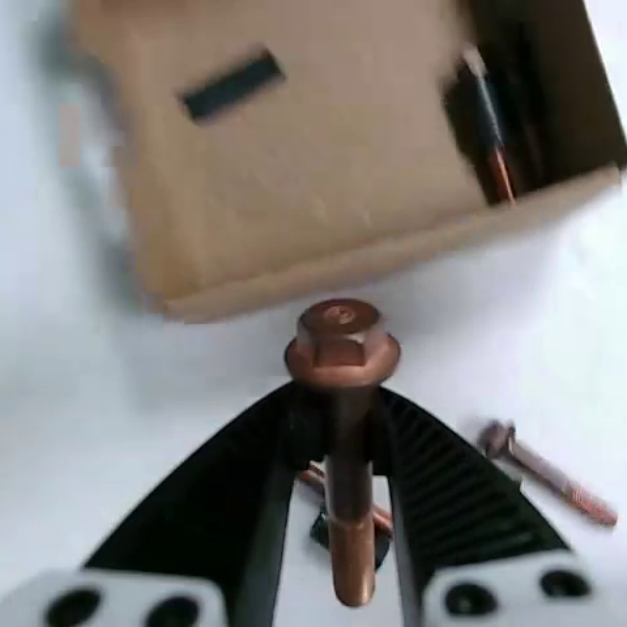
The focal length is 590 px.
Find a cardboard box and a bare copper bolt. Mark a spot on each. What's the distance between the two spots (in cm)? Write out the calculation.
Cardboard box: pixel (333, 182), depth ≈ 31.4 cm
Bare copper bolt: pixel (498, 440), depth ≈ 29.3 cm
Difference in the image plane ≈ 15.7 cm
Depth difference = 31.4 - 29.3 = 2.1 cm
Distance = sqrt(difference in the image plane^2 + depth difference^2) = sqrt(15.7^2 + 2.1^2) = 15.8 cm
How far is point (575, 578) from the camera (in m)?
0.076
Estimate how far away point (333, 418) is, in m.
0.120
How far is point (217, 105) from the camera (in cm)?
31.7
